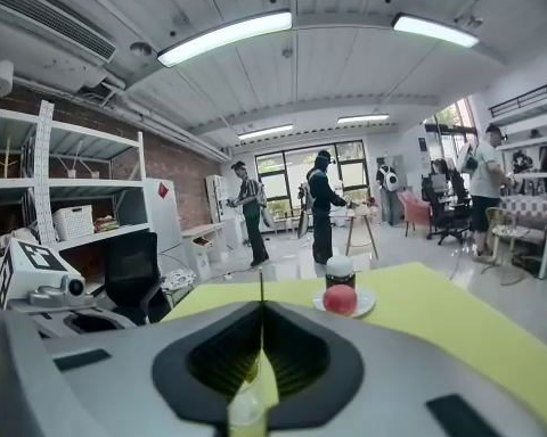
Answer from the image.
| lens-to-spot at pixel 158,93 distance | 1.84 m |
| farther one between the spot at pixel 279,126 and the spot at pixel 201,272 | the spot at pixel 279,126 |
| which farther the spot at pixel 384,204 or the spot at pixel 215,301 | the spot at pixel 384,204 |
